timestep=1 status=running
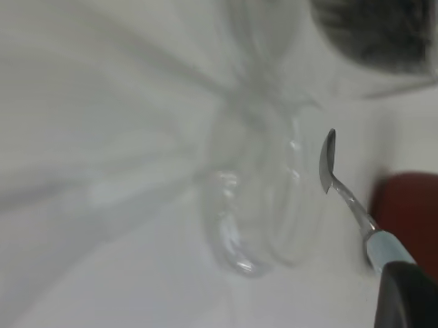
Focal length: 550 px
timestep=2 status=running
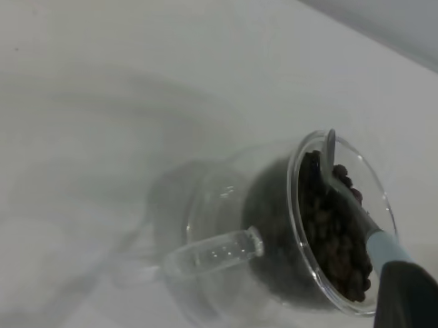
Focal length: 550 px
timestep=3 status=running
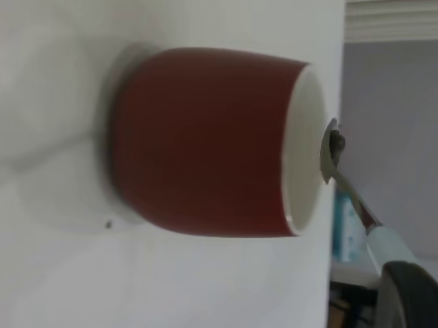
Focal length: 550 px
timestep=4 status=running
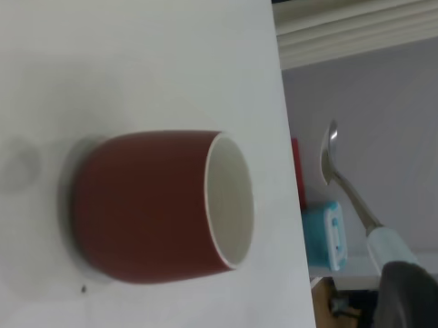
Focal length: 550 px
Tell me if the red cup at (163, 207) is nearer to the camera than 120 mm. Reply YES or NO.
NO.
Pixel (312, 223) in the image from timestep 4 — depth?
1498 mm.
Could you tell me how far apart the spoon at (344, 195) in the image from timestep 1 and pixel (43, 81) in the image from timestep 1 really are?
274 mm.
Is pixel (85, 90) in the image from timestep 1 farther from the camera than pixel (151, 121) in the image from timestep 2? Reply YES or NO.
NO.
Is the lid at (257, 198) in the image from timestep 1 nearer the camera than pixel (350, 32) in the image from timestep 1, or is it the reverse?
Pixel (350, 32) in the image from timestep 1.
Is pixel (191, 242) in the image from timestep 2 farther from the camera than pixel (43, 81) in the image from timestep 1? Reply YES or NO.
YES.
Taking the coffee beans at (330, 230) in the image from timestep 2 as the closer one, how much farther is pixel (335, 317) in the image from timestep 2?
100 mm.
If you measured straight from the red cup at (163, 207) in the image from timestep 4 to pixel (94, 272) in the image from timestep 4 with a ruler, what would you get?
76 mm.
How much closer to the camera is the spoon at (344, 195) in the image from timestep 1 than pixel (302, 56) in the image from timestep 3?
188 mm.
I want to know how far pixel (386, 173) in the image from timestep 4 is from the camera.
1512 mm.
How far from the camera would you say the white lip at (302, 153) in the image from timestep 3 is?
272 mm.
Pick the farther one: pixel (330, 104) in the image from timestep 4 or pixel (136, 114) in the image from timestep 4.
Pixel (330, 104) in the image from timestep 4.
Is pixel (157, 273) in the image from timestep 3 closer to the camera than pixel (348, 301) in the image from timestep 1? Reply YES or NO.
YES.
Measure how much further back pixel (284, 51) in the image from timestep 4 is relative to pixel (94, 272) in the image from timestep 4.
936 mm.
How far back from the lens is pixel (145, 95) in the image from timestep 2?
298 mm.
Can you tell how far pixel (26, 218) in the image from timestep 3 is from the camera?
221 mm.
